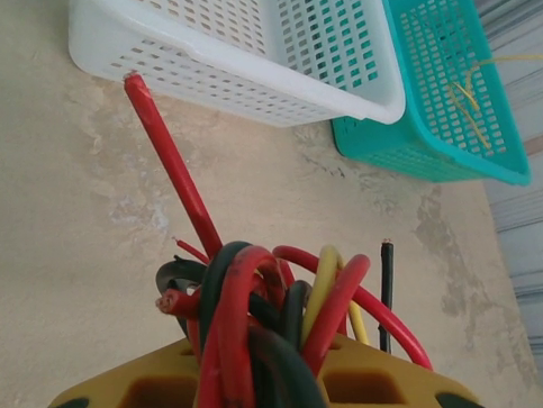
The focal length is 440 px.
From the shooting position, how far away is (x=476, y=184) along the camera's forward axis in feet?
2.218

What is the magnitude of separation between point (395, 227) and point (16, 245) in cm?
37.2

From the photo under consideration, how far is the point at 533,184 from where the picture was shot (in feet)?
2.340

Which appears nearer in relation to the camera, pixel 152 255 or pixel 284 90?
pixel 284 90

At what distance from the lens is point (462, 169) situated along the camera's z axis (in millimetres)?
436

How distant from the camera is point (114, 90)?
29.2cm

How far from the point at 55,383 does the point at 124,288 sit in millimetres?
61

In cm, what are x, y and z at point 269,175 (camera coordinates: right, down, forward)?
(-0.2, -2.4, 37.2)

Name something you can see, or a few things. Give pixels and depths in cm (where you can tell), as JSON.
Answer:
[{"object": "cables", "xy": [259, 306]}, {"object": "white basket", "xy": [236, 70], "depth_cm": 22.7}]

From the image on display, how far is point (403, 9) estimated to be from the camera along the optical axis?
0.644 m

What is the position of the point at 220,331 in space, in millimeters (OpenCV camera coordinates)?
(-7, 18, 63)

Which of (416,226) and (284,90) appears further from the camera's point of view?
(416,226)

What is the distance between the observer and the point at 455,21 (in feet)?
1.958

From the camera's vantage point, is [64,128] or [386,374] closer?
[386,374]

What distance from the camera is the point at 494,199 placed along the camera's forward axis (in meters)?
0.754

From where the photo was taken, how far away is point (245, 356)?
2.41 inches

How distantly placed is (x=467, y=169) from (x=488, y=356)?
26.2cm

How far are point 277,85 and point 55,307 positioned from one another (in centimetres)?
17.0
